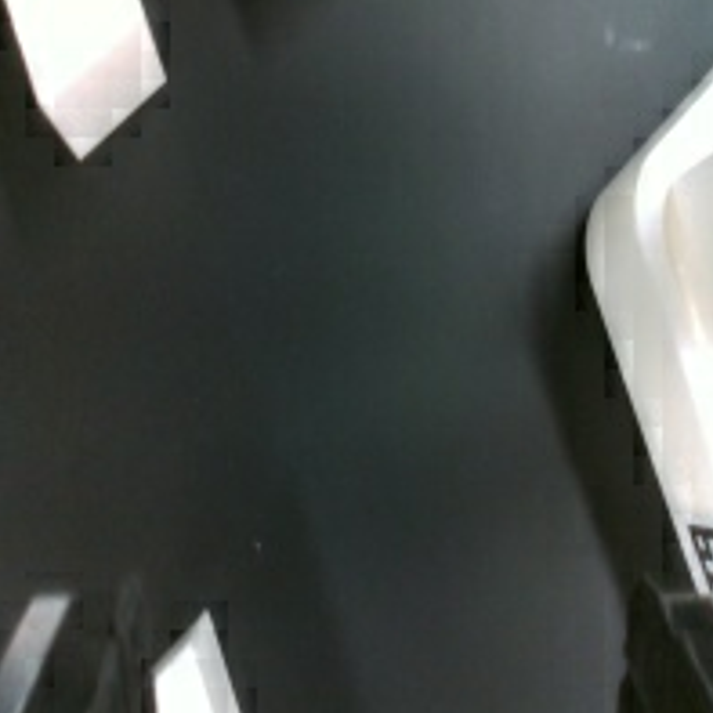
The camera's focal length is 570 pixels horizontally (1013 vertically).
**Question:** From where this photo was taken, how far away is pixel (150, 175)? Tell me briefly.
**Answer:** The distance between the lens and pixel (150, 175) is 180 mm.

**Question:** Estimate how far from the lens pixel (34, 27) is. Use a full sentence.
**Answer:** Seen from the camera, pixel (34, 27) lies at a depth of 147 mm.

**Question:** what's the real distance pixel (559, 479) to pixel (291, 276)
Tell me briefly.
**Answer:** The Euclidean distance from pixel (559, 479) to pixel (291, 276) measures 96 mm.

